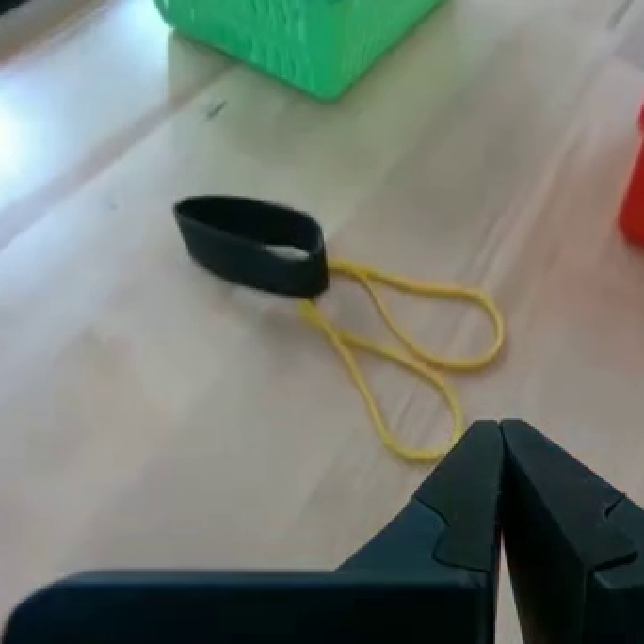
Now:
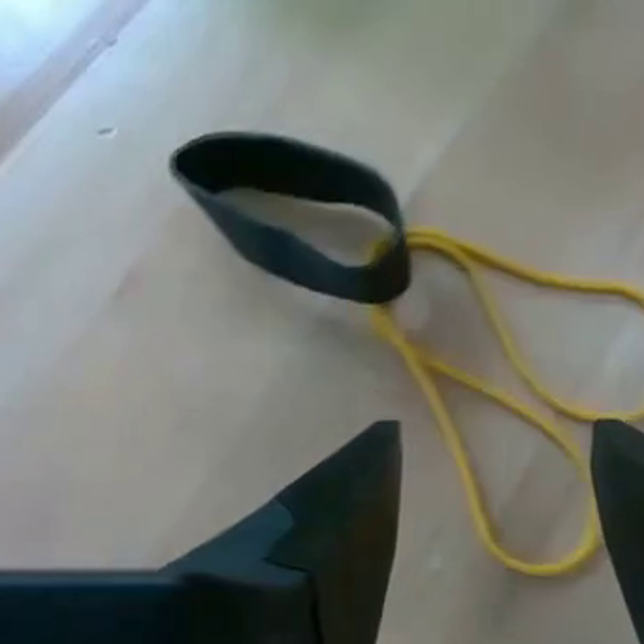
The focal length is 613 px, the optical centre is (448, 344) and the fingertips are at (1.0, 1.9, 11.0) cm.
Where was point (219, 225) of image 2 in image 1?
[196, 256]
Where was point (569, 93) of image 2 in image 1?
[427, 186]
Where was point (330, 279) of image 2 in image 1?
[278, 277]
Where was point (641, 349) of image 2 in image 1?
[477, 327]
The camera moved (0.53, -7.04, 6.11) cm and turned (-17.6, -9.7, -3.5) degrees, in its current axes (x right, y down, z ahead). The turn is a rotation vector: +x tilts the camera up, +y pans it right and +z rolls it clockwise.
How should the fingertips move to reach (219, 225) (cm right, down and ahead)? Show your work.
In image 1: (196, 256)
Lens distortion: small
With the camera's turn undone = (196, 256) rotated by (17.6, 9.7, 3.5) degrees = (305, 45)
Disparity in y = 45 − 225 = -180 px
Pixels from centre = 45 − 344 = -299 px
Depth = (focal length × move down − pixels from centre × move ahead) / disparity = (613 × (-7.04) − (-299) × 6.11) / (-180) = (-4315.52 − (-1826.89)) / (-180) = -2488.63 / (-180) = 13.8 cm
Right of the camera = (x − centre x) × depth / focal length = (219 − 448) × 13.8 / 613 = -5.2 cm
Down from the camera = (y − centre y) × depth / focal length = (225 − 344) × 13.8 / 613 = -2.7 cm
From the fingertips = (right, down, depth) − fingertips = (-5.2, -2.7, 13.8) − (1.0, 1.9, 11.0) = (-6.2, -4.6, 2.8) cm
Between the fingers? no
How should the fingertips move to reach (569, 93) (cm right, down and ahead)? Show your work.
In image 1: (427, 186)
Lens distortion: small
With the camera's turn undone = (427, 186) rotated by (17.6, 9.7, 3.5) degrees = (554, -41)
Disparity in y = -41 − 93 = -134 px
Pixels from centre = -41 − 344 = -385 px
Depth = (focal length × move down − pixels from centre × move ahead) / disparity = (613 × (-7.04) − (-385) × 6.11) / (-134) = (-4315.52 − (-2352.35)) / (-134) = -1963.17 / (-134) = 14.7 cm
Right of the camera = (x − centre x) × depth / focal length = (569 − 448) × 14.7 / 613 = 2.9 cm
Down from the camera = (y − centre y) × depth / focal length = (93 − 344) × 14.7 / 613 = -6.0 cm
From the fingertips = (right, down, depth) − fingertips = (2.9, -6.0, 14.7) − (1.0, 1.9, 11.0) = (1.9, -7.9, 3.7) cm
Between the fingers? no
